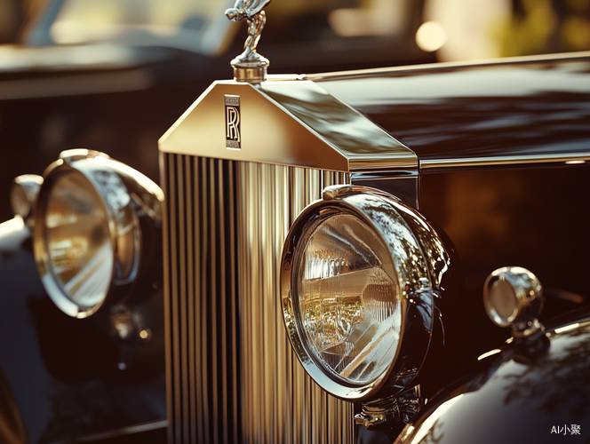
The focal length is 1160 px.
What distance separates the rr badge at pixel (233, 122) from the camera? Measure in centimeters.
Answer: 151.1 cm.
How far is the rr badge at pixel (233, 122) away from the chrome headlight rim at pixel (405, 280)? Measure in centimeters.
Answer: 41.8 cm.
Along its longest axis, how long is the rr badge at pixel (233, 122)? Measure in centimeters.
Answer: 6.8 cm.
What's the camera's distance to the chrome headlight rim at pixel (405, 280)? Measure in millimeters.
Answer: 1193 mm.
